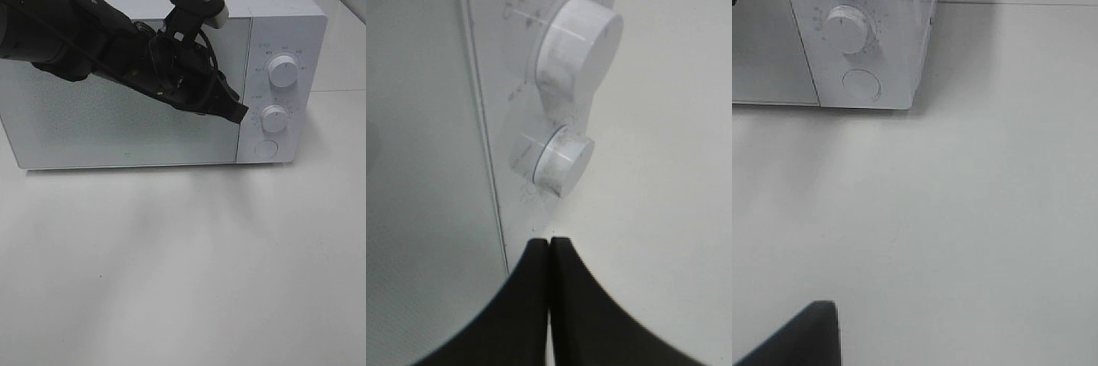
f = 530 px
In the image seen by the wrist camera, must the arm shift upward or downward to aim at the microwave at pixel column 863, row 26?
up

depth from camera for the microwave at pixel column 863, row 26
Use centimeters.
44.5 centimetres

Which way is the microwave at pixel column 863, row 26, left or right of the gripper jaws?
left

